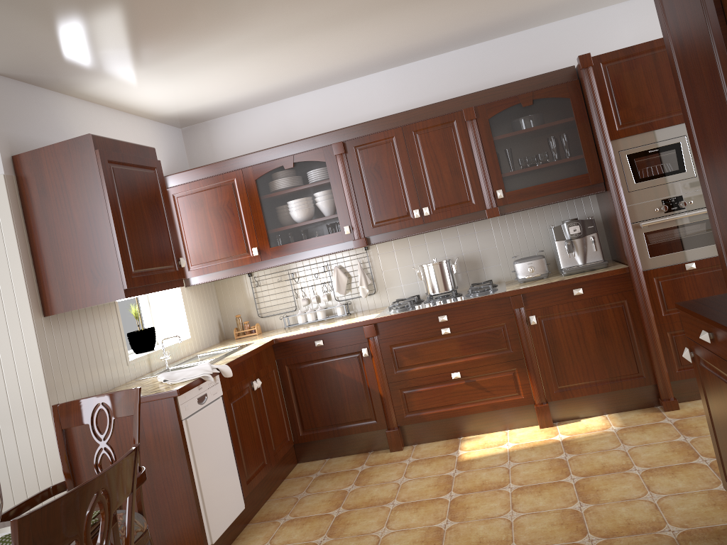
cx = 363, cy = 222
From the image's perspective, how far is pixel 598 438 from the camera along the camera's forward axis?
3286mm

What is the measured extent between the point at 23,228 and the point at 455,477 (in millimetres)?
2438

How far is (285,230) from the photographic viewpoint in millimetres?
4116

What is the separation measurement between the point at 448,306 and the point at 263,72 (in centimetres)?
183

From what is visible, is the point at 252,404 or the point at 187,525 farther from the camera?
the point at 252,404

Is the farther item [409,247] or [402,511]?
[409,247]

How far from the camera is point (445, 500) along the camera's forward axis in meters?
2.94

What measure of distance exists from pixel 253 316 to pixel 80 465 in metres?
1.88

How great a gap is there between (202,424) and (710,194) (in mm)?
2349

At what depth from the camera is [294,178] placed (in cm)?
411

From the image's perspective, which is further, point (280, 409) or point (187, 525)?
point (280, 409)

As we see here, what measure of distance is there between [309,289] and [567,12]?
8.43 feet

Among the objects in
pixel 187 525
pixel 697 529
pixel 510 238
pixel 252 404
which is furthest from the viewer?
pixel 510 238

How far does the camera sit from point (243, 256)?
4.18 m

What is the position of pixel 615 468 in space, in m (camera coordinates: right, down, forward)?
(1.16, 1.13, 2.88)

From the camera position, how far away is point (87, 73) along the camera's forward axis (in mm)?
3261

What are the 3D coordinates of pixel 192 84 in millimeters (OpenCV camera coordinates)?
(-1035, -838, 3805)

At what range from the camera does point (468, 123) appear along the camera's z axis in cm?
385

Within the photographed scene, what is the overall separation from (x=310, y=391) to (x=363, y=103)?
2014 mm

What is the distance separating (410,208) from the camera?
3.95m

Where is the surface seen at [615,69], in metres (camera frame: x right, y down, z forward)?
(1.44, -0.87, 3.58)

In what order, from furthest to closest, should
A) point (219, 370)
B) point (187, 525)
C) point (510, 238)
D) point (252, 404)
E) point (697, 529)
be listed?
point (510, 238), point (252, 404), point (219, 370), point (187, 525), point (697, 529)

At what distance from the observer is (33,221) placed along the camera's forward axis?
2.96 metres
